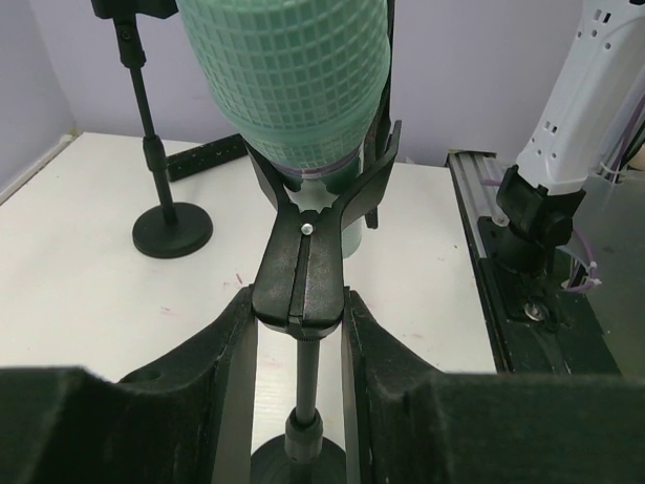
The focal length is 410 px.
Query: Which of these is closer to the viewer: the surface at (101,246) or the surface at (463,155)?
Result: the surface at (101,246)
Query: What distance separates the surface at (180,189) from the camera?
Result: 66.8cm
Query: I'd like the distance from the camera to the surface at (606,107).
Result: 39.8cm
Query: What distance is the surface at (54,87) from the camera at?
Result: 74.7cm
Query: How far does the surface at (5,90) lie from the point of view of this shot?
Result: 64.0cm
Query: At what distance from the camera does the surface at (56,252) appear?
Result: 54.6cm
